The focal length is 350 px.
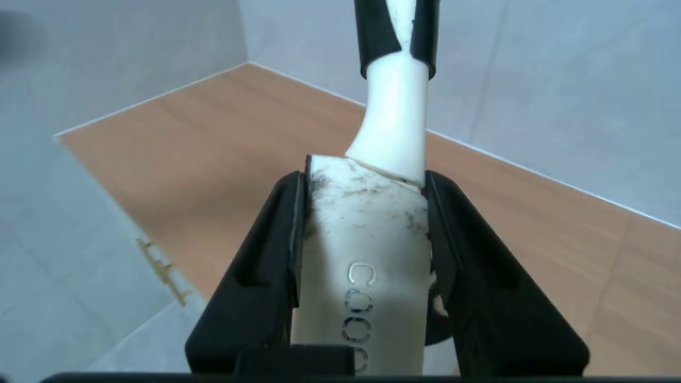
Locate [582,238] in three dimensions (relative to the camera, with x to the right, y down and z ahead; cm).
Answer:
(40.7, 8.1, 57.6)

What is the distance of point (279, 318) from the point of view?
0.07 meters

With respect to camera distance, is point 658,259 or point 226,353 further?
point 658,259

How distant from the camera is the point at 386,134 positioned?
0.391 ft

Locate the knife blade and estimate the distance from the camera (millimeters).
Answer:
[368,228], 113 millimeters

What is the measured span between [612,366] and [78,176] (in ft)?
3.81

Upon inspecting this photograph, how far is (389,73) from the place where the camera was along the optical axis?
0.396 ft

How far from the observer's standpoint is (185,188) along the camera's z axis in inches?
27.24

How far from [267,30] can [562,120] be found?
32.31 inches

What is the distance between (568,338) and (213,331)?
0.07m

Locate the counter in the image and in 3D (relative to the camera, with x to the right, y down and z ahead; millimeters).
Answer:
[213,138], at (-295, -121, 826)

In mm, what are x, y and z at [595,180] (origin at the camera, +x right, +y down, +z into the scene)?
(476, -18, 640)

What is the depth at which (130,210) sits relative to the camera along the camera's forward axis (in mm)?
645

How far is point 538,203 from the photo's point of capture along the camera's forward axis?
638 millimetres

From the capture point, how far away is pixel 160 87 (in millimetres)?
976

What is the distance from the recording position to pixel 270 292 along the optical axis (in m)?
0.08

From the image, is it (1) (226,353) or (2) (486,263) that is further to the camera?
(2) (486,263)

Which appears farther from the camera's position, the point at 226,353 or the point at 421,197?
the point at 421,197

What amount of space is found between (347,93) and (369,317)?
0.90m
